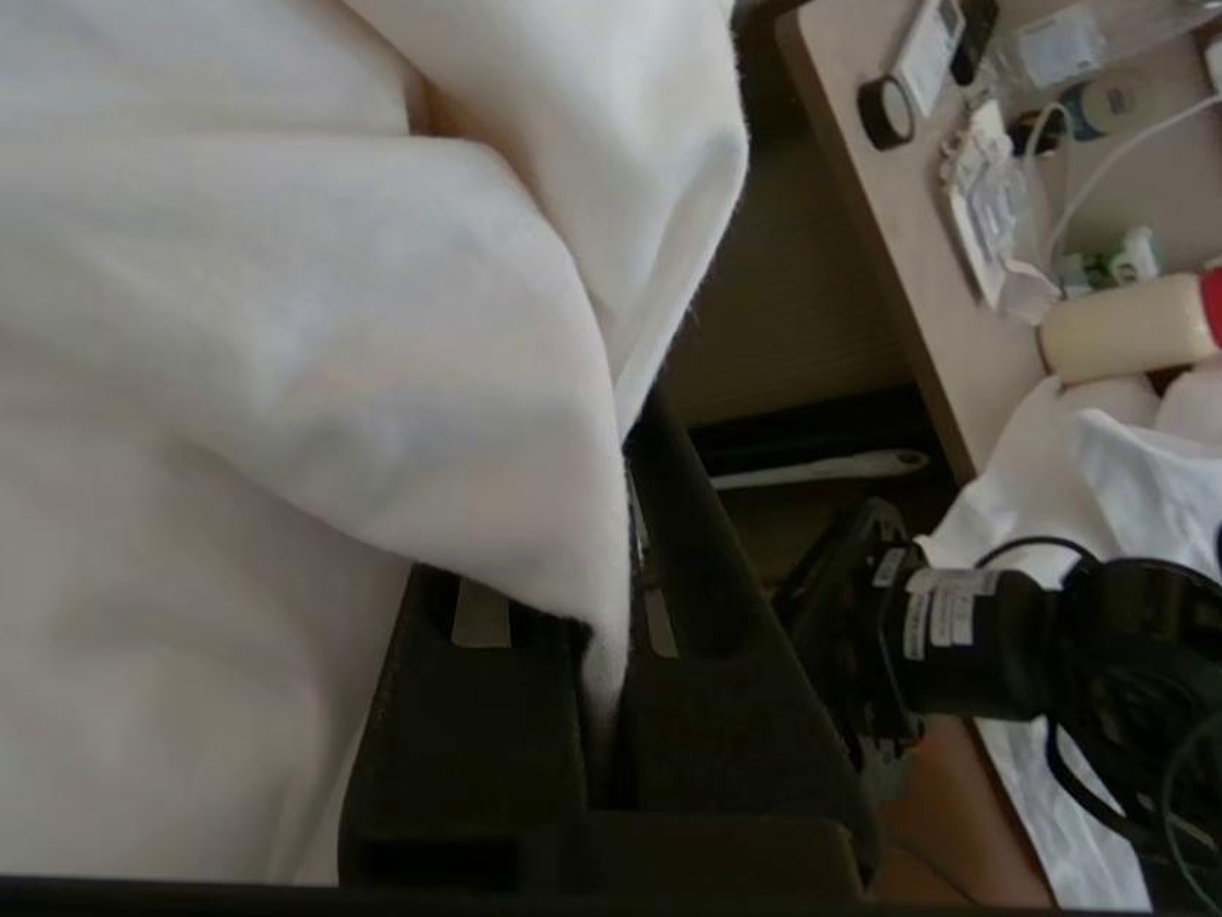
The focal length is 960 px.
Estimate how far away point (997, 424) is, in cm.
76.9
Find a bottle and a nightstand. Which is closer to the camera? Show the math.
Bottle: pixel (1154, 321), depth ≈ 81.3 cm
Nightstand: pixel (893, 231), depth ≈ 70.4 cm
Compare the depths: 70.4 < 81.3
Closer: nightstand
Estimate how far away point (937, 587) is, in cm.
54.9
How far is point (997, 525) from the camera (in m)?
0.678
